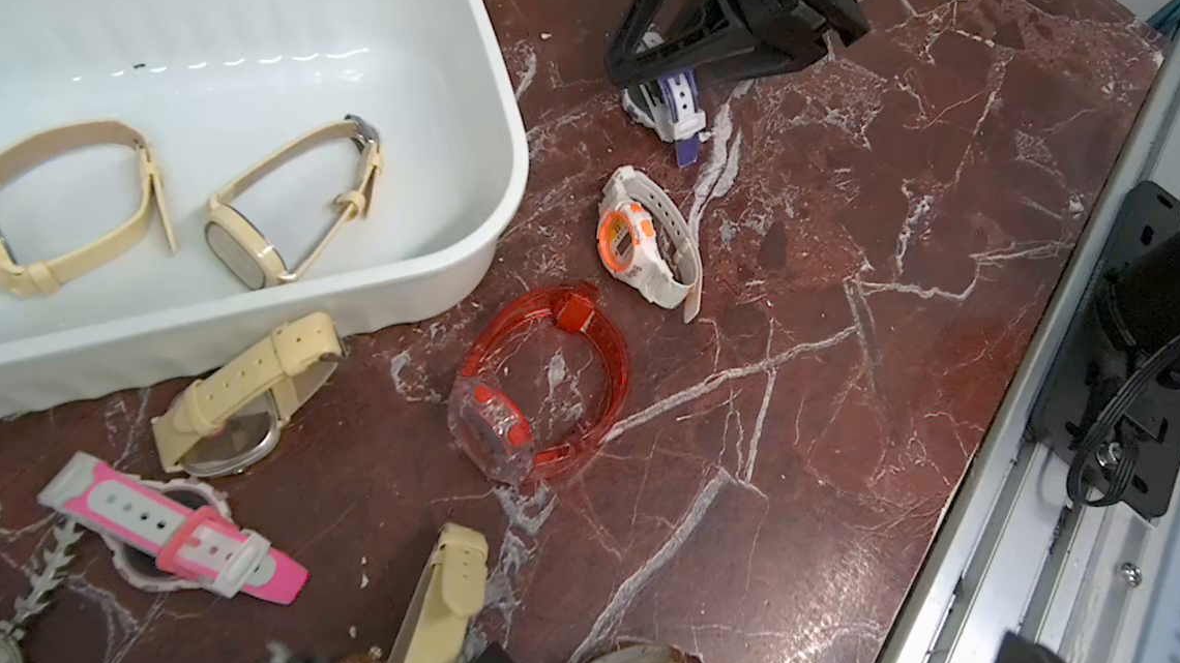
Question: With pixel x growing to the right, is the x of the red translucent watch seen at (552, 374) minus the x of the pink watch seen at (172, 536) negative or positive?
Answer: positive

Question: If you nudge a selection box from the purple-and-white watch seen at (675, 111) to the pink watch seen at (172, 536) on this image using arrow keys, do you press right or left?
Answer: left

